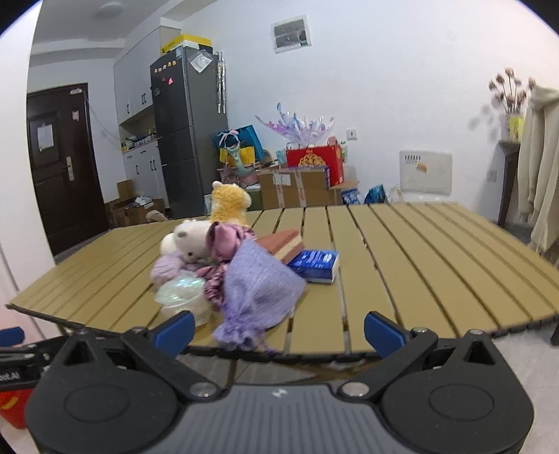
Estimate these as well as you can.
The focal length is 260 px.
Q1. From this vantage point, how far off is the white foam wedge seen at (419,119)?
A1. Not visible.

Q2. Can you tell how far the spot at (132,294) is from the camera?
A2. About 37.7 cm.

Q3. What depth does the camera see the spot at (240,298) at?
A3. About 25.7 cm.

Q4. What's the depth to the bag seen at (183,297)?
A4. About 26.5 cm.

